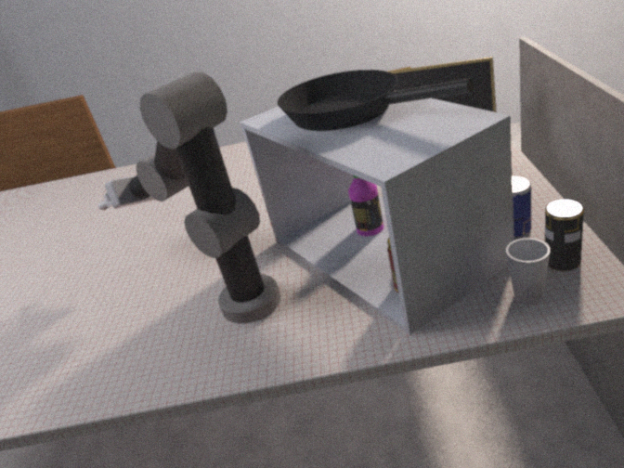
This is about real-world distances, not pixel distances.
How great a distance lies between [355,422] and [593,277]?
3.599ft

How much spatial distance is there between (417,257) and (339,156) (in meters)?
0.211

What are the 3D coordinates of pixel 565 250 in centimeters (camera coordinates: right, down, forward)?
(46.1, 3.0, 97.0)

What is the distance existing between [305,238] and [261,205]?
0.263 metres

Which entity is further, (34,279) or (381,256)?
(34,279)

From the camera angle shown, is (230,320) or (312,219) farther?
(312,219)

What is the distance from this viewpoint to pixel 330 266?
116.5 cm

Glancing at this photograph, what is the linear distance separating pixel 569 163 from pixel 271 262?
3.101ft

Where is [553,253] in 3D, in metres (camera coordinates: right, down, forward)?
(0.448, 0.037, 0.987)

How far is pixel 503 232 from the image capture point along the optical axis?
1005 mm

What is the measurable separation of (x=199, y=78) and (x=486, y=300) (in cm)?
62.8

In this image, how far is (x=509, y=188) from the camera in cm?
96.9

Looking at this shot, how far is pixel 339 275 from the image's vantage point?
1.129 metres

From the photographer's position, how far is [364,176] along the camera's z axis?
33.04 inches

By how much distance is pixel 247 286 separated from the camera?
1.066 meters

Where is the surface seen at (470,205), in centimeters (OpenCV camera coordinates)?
(27.1, -4.9, 92.4)

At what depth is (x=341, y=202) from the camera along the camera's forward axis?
137.1 cm

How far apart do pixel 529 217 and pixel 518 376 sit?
0.936 metres

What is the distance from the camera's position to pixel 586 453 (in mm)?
1548

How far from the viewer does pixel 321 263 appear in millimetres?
1180
